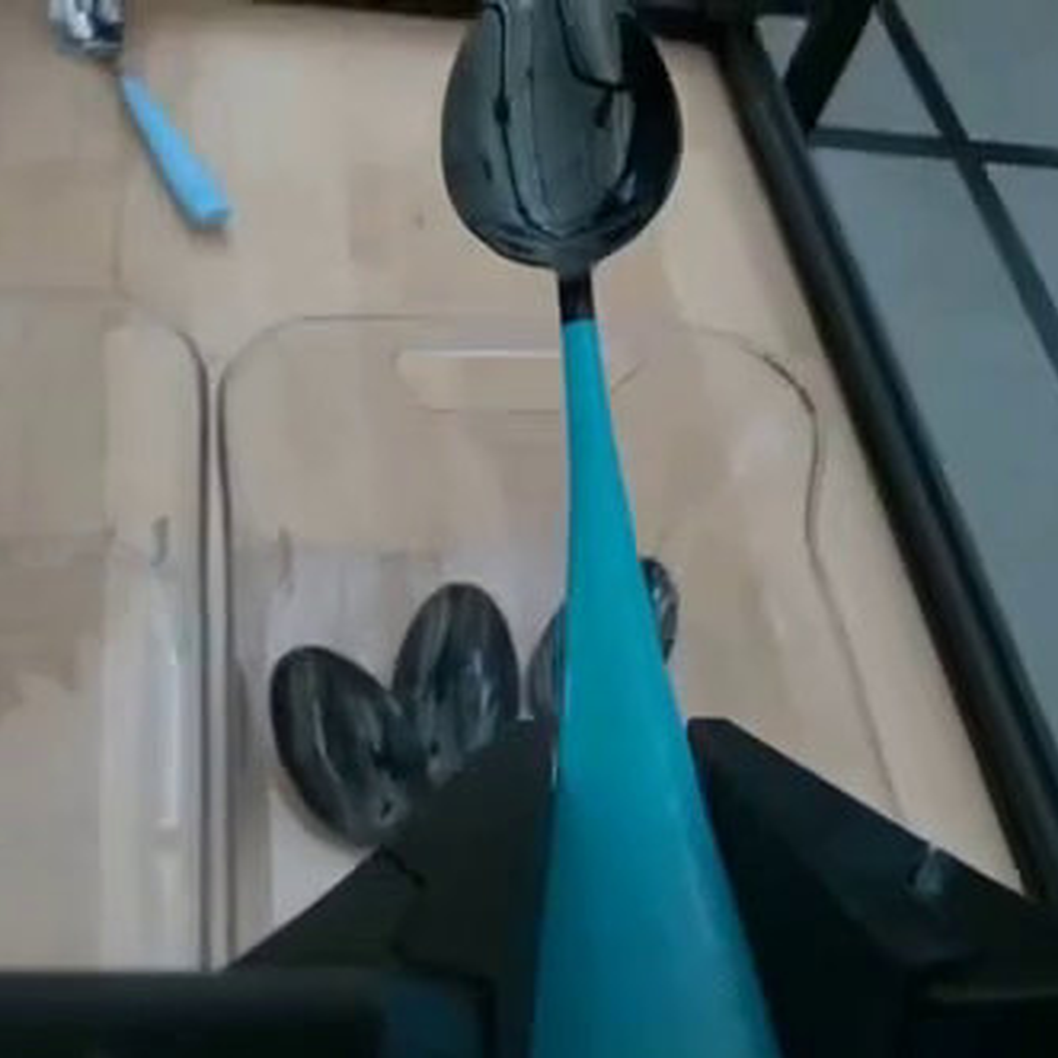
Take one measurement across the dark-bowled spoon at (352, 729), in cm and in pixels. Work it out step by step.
Actual span ~ 3.9 cm
Edge pixels: (294, 788), (389, 693)
Span in the image = sqrt((389 - 294)**2 + (788 - 693)**2) = 134 px
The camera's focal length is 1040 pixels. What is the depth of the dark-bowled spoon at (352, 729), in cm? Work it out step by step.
Depth = focal length * actual span / span in the image = 1040 * 3.9 / 134 = 30.3 cm
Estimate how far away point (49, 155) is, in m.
0.416
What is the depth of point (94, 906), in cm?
28.6
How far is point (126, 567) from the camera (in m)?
0.338
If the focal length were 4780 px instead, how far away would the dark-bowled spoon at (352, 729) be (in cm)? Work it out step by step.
Depth = focal length * actual span / span in the image = 4780 * 3.9 / 134 = 139.1 cm
